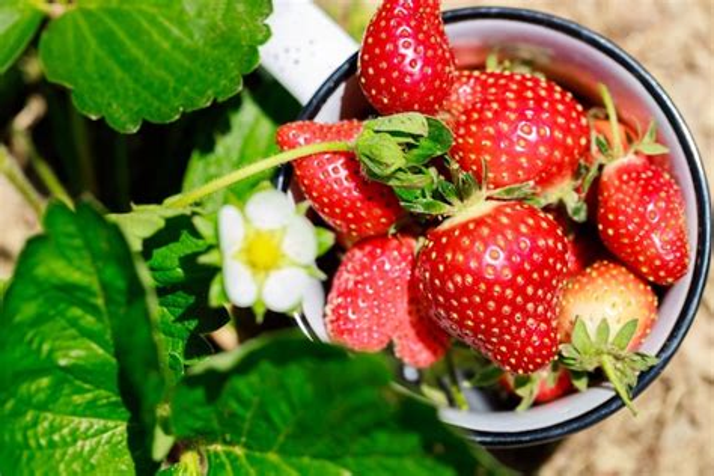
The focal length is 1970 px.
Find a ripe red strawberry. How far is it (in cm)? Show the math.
Position in the image: (497, 282)
Opposite edges: (473, 210), (527, 372)
Size in the image = sqrt((527 - 473)**2 + (372 - 210)**2) = 171 px
Physical size ~ 3.4 cm
Distance from the camera = focal length * physical size / size in the image = 1970 * 3.4 / 171 = 39.2 cm
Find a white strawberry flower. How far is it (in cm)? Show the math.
Position in the image: (268, 255)
Opposite edges: (249, 199), (291, 311)
Size in the image = sqrt((291 - 249)**2 + (311 - 199)**2) = 120 px
Physical size ~ 2.3 cm
Distance from the camera = focal length * physical size / size in the image = 1970 * 2.3 / 120 = 37.8 cm
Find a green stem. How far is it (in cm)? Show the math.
Position in the image: (253, 170)
Opposite edges: (164, 204), (350, 143)
Size in the image = sqrt((350 - 164)**2 + (204 - 143)**2) = 196 px
Physical size ~ 3.8 cm
Distance from the camera = focal length * physical size / size in the image = 1970 * 3.8 / 196 = 38.2 cm
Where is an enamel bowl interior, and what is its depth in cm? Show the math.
Position in the image: (580, 79)
Opposite edges: (532, 12), (598, 419)
Size in the image = sqrt((598 - 532)**2 + (419 - 12)**2) = 412 px
Physical size ~ 8.7 cm
Distance from the camera = focal length * physical size / size in the image = 1970 * 8.7 / 412 = 41.6 cm
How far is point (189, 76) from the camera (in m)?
0.436
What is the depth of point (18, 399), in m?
0.393
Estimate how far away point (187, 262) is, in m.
0.410
